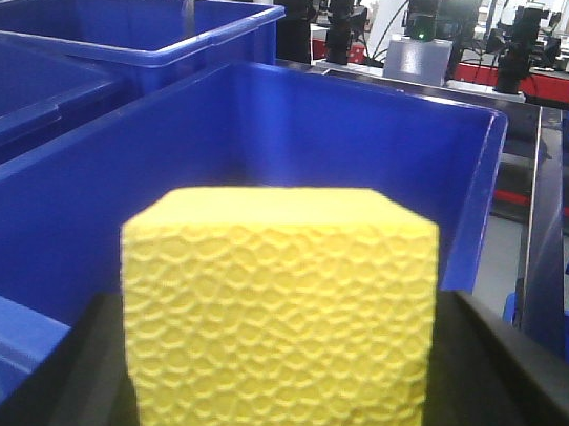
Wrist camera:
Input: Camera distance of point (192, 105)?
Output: I'd say 60.9 cm.
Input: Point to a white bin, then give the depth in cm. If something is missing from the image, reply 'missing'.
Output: missing
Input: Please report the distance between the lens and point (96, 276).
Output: About 52.4 cm from the camera.
